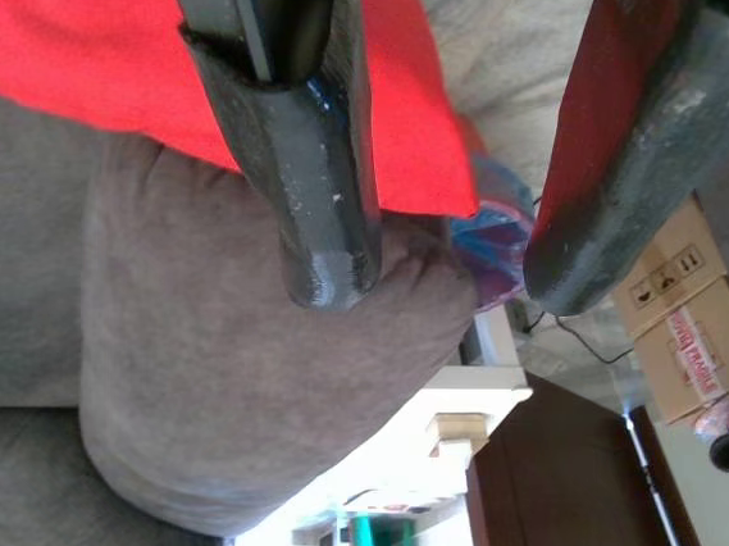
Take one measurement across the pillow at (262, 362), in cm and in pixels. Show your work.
Physical size ~ 24.8 cm
Edge pixels: (82, 307), (399, 404)
Size in the image = sqrt((399 - 82)**2 + (404 - 307)**2) = 332 px
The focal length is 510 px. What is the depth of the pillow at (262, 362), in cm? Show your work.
Depth = focal length * physical size / size in the image = 510 * 24.8 / 332 = 38.1 cm
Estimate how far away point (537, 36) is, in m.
0.742
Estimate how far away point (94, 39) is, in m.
0.203
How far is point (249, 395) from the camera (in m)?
0.355
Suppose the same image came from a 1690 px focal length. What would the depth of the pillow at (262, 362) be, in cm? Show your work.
Depth = focal length * physical size / size in the image = 1690 * 24.8 / 332 = 126.2 cm
